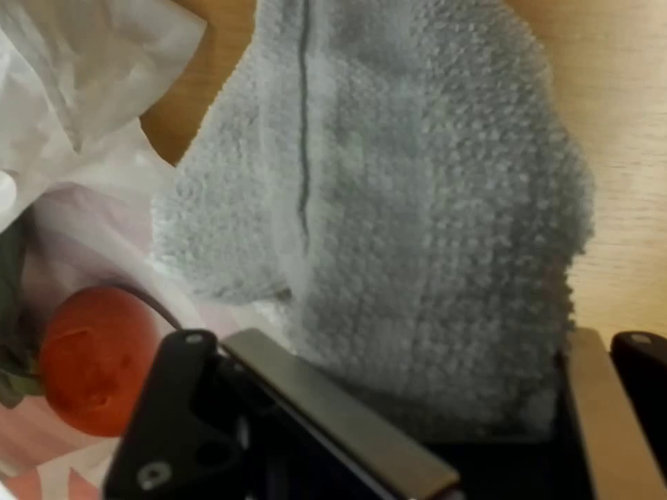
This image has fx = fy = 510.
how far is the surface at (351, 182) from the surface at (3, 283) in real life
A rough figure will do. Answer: About 29cm.
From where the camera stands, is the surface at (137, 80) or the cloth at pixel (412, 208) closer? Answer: The cloth at pixel (412, 208).
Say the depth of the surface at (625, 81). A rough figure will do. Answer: About 20cm.
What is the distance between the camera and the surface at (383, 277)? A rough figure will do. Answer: About 10cm.
